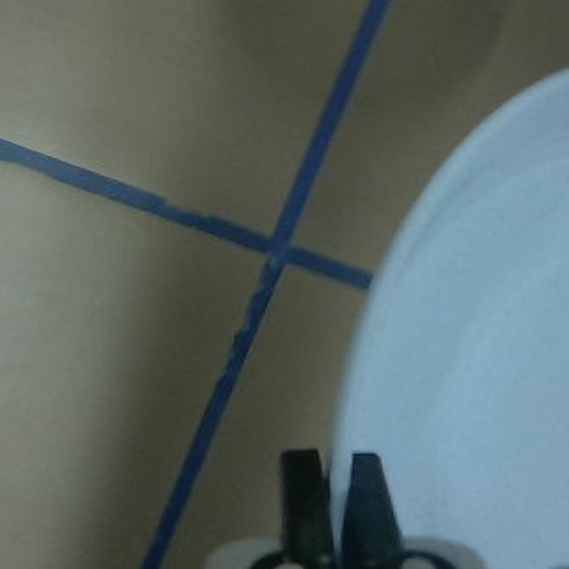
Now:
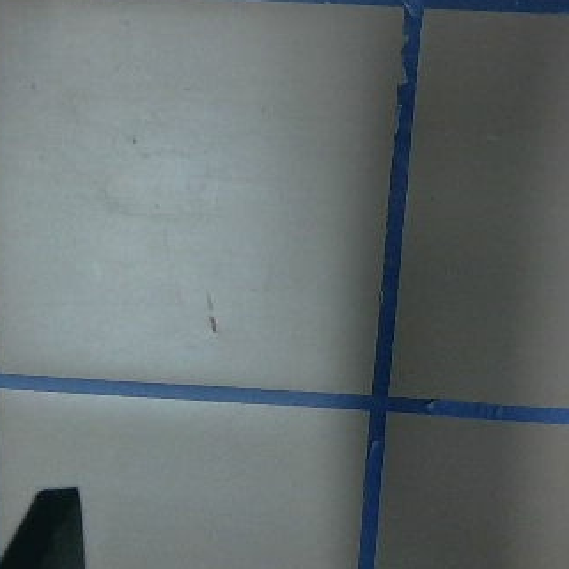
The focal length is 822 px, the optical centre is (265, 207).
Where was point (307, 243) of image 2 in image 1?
[94, 468]
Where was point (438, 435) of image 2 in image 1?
out of view
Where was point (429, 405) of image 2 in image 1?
out of view
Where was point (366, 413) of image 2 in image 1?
out of view
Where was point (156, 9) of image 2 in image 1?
[9, 182]
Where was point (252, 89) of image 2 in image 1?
[86, 294]
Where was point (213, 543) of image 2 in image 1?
out of view
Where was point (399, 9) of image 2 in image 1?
[261, 261]
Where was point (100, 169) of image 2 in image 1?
out of view
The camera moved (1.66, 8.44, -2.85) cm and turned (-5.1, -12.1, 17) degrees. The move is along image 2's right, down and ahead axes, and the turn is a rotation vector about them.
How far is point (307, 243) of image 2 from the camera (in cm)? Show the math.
In image 1: (94, 468)
Lens distortion: small
With the camera's turn undone = (94, 468) rotated by (5.1, 12.1, -17) degrees = (339, 399)
Parallax in y = 399 - 243 = 156 px
Pixels from centre = 399 - 207 = 192 px
Depth = (focal length * move down - pixels from centre * move ahead) / parallax = (822 * 8.44 - 192 * (-2.85)) / 156 = (6937.68 - (-547.2)) / 156 = 7484.88 / 156 = 48.0 cm
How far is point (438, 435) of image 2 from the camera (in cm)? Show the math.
In image 1: out of view, so can't triangulate
Estimated depth: about 50.4 cm
